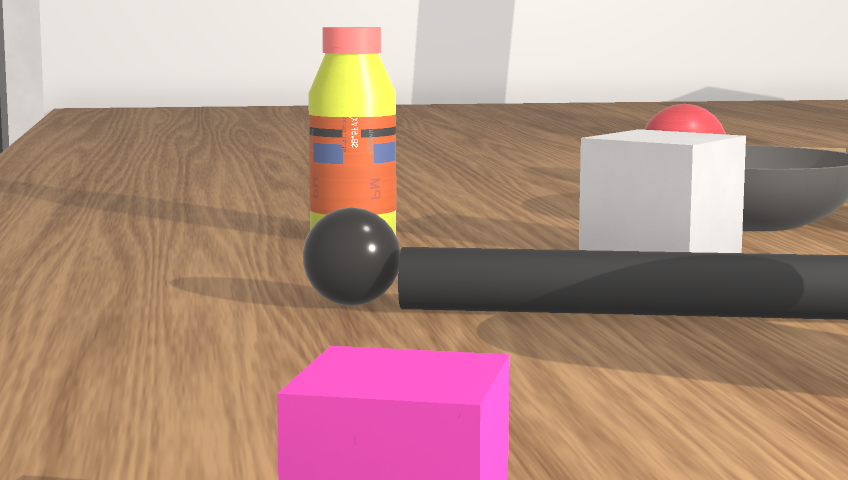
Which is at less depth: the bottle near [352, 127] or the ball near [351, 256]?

The ball.

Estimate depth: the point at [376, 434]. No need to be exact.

About 0.29 m.

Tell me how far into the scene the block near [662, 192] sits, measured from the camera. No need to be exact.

About 0.66 m.

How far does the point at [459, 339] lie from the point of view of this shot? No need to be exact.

About 0.52 m.

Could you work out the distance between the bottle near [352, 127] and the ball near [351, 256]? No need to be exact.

About 0.17 m.

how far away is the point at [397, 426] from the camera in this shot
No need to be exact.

About 0.29 m.

